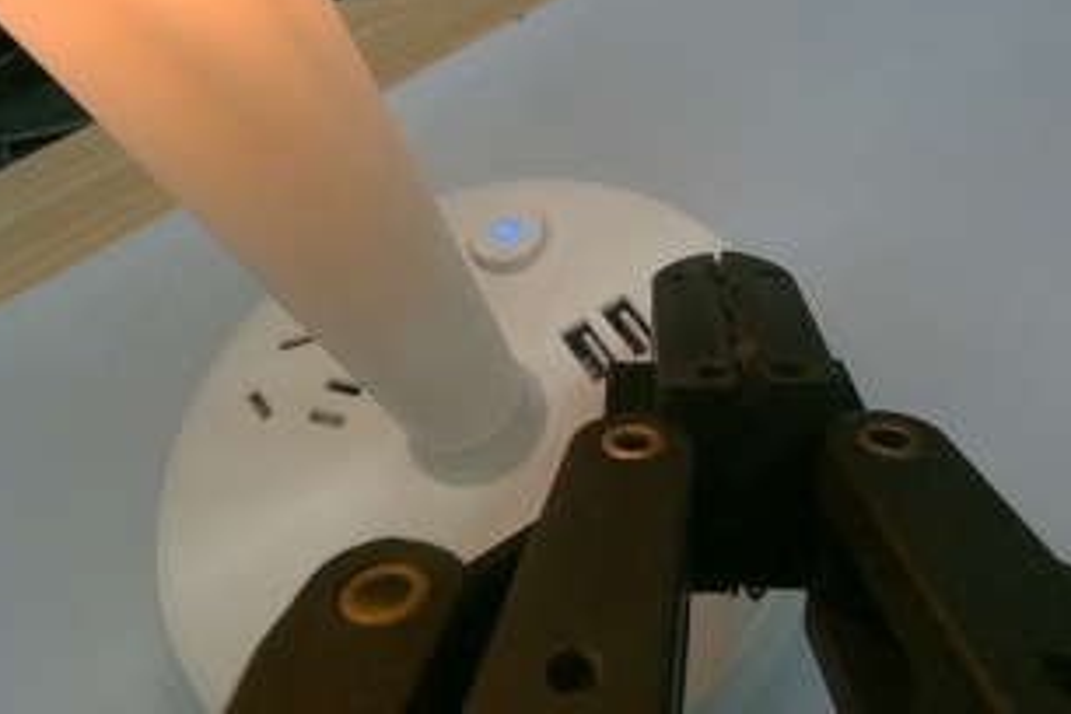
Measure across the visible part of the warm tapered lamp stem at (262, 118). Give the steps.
Physical size ~ 2.3 cm
Endpoints: (176, 201), (348, 37)
Apparent size = sqrt((348 - 176)**2 + (201 - 37)**2) = 238 px
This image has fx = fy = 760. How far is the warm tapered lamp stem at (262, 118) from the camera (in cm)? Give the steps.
Depth = focal length * physical size / apparent size = 760 * 2.3 / 238 = 7.3 cm
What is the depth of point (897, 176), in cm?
19.0
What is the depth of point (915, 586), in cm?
5.6
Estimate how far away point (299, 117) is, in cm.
6.7
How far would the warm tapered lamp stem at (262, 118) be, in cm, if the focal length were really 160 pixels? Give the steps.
Depth = focal length * physical size / apparent size = 160 * 2.3 / 238 = 1.5 cm
